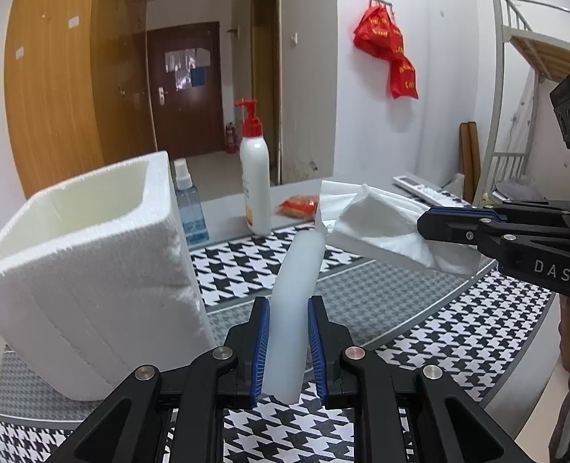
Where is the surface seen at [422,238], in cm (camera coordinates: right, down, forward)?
(8.5, 0.4, 14.3)

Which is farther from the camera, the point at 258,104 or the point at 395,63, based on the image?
the point at 258,104

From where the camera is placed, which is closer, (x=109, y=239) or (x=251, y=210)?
(x=109, y=239)

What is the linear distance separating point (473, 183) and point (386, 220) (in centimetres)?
236.3

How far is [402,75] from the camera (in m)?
1.16

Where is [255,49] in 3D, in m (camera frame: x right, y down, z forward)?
(-0.301, -1.829, 2.088)

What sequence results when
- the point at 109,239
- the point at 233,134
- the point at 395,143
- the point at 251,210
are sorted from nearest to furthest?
the point at 109,239
the point at 251,210
the point at 395,143
the point at 233,134

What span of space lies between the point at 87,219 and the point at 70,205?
1.01 inches

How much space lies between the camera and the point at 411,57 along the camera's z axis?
119.9 cm

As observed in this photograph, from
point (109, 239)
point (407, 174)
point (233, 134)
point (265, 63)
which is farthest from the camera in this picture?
point (233, 134)

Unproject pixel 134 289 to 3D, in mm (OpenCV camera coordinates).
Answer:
(-83, 32, 122)

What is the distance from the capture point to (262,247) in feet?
1.16

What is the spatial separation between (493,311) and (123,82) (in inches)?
87.51

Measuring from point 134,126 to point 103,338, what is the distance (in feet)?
7.40

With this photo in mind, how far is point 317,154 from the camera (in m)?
1.55

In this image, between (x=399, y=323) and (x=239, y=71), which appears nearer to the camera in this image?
(x=399, y=323)

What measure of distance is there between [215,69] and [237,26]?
0.72 m

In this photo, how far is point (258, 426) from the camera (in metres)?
0.15

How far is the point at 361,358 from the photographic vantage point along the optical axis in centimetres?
7.2

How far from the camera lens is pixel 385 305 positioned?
0.26 metres

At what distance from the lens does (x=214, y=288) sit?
28.7cm

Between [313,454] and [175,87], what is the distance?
146.37 inches

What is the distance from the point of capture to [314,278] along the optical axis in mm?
130
